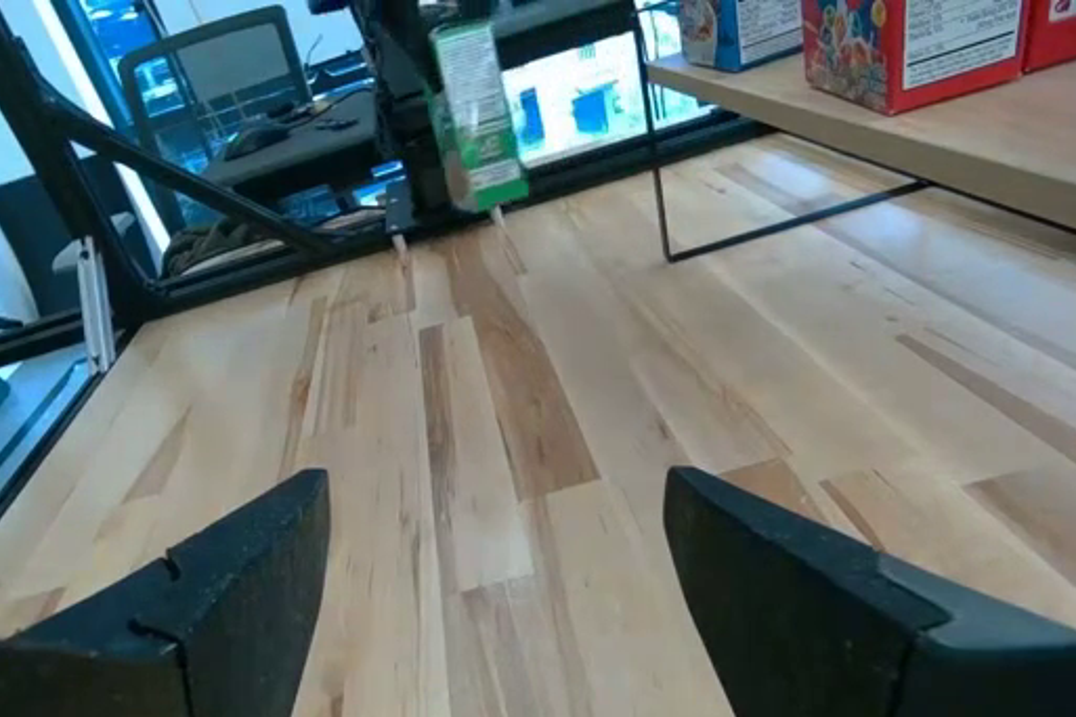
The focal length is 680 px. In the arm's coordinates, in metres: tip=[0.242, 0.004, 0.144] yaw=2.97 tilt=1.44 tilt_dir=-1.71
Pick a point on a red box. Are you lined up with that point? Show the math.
Red box: pixel (1049, 40)
Spot straight below the gripper: below the picture
Gap right in the picture ~ 0.207 m
Gap up in the picture ~ 0.171 m
Picture right, in the arm's axes = (cos(yaw), sin(yaw)) = (cos(2.97), sin(2.97)) = (-0.985, 0.171)
Picture up, in the arm's axes = (-sin(yaw), cos(yaw)) = (-0.171, -0.985)
Move = gap right * picture right + gap up * picture up = 0.207 * (-0.985, 0.171) + 0.171 * (-0.171, -0.985) = (-0.233, -0.133) m
Goal = tip + move = (0.242, 0.004) + (-0.233, -0.133) = (0.009, -0.129) m
Distance to move = sqrt((-0.233)**2 + (-0.133)**2) = 0.268 m
Lined up (within 0.02 m)? 0.268 >= 0.02, so no
